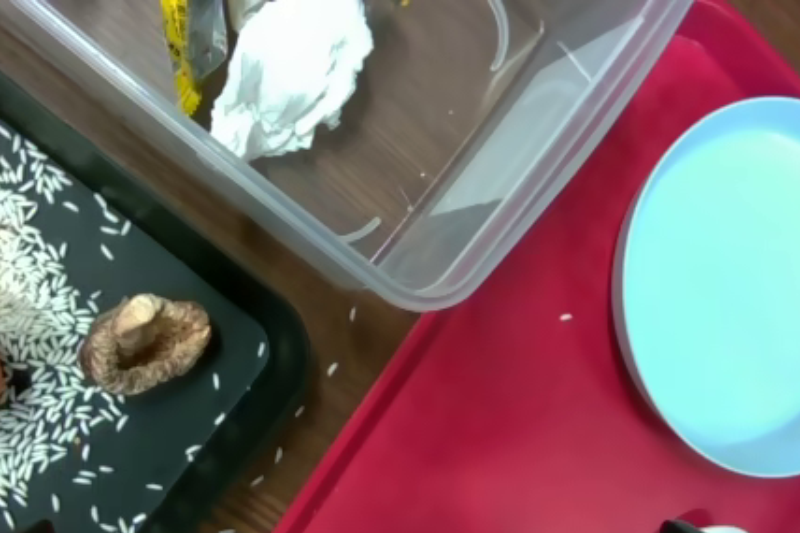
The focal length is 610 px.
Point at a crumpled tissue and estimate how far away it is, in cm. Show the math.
Position in the image: (296, 66)
Edges: (235, 51), (348, 100)
Size in the image = √((348 - 235)² + (100 - 51)²) = 123 px
Real size ≈ 4.6 cm
Distance = focal length × real size / size in the image = 610 × 4.6 / 123 = 22.8 cm
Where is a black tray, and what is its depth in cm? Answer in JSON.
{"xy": [227, 345], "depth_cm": 24.8}
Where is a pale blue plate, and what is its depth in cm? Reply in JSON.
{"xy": [772, 281], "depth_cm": 31.5}
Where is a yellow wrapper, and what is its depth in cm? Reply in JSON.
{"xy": [189, 38], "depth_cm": 20.2}
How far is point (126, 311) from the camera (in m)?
0.208
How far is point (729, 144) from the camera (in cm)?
30.6
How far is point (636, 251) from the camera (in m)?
0.294
